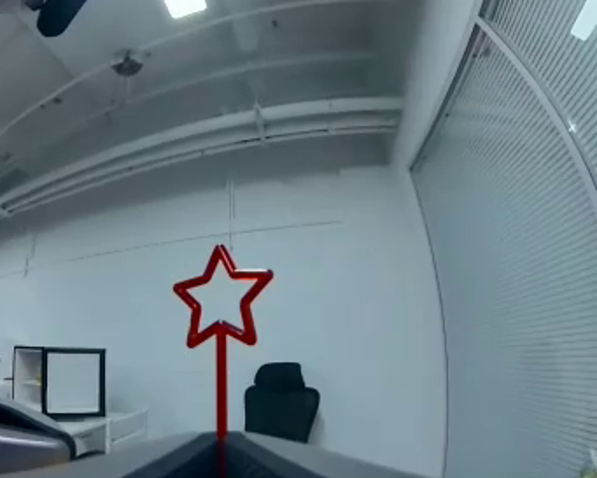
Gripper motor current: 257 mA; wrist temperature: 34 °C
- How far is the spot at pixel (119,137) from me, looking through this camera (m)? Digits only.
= 2.31
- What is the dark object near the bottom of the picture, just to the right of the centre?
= It is a black office chair with a headrest.
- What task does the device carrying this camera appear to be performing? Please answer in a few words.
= Holding up a star-shaped wand
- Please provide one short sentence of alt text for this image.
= A red star-shaped outline on a stick stands upright in front of a white wall in a room with exposed ceiling pipes.
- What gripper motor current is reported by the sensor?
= The reported gripper motor current is 257 mA.
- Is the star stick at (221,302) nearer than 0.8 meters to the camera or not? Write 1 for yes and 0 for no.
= 0
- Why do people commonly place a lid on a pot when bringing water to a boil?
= A lid traps heat and steam, which helps the water boil sooner.
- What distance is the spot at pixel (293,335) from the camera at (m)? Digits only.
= 1.81
